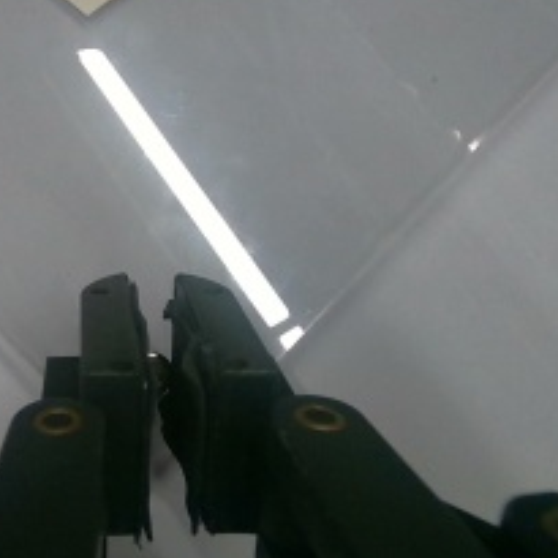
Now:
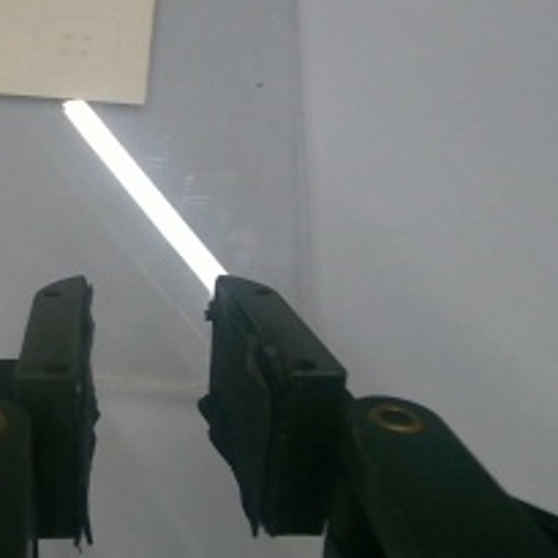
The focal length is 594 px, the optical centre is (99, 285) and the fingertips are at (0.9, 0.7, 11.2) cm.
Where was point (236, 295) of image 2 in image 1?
[189, 294]
